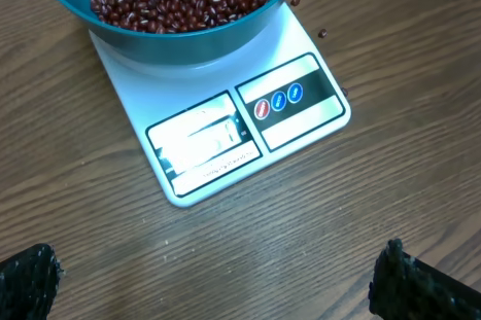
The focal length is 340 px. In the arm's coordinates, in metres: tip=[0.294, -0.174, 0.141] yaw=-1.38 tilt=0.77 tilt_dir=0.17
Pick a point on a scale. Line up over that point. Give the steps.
Scale: at (226, 113)
Going straight down, the gripper lands at: (216, 259)
Gap right in the image ≈ 0.006 m
Gap up in the image ≈ 0.101 m
Image right, in the arm's axes = (cos(yaw), sin(yaw)) = (cos(-1.38), sin(-1.38)) = (0.190, -0.982)
Image up, in the arm's axes = (-sin(yaw), cos(yaw)) = (0.982, 0.190)
Move = gap right * image right + gap up * image up = 0.006 * (0.190, -0.982) + 0.101 * (0.982, 0.190) = (0.100, 0.013) m
New position = tip + move = (0.294, -0.174) + (0.100, 0.013) = (0.394, -0.161) m
Distance to move = sqrt(0.100^2 + 0.013^2) = 0.101 m
Lined up to begin with (within 0.02 m)? 0.101 >= 0.02, so no
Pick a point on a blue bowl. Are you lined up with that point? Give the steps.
Blue bowl: at (194, 47)
Going straight down, the gripper lands at: (216, 259)
Gap right in the image ≈ -0.014 m
Gap up in the image ≈ 0.117 m
Image right, in the arm's axes = (cos(yaw), sin(yaw)) = (cos(-1.38), sin(-1.38)) = (0.190, -0.982)
Image up, in the arm's axes = (-sin(yaw), cos(yaw)) = (0.982, 0.190)
Move = gap right * image right + gap up * image up = -0.014 * (0.190, -0.982) + 0.117 * (0.982, 0.190) = (0.112, 0.036) m
New position = tip + move = (0.294, -0.174) + (0.112, 0.036) = (0.406, -0.138) m
Distance to move = sqrt(0.112^2 + 0.036^2) = 0.118 m
Lined up (within 0.02 m)? 0.118 >= 0.02, so no
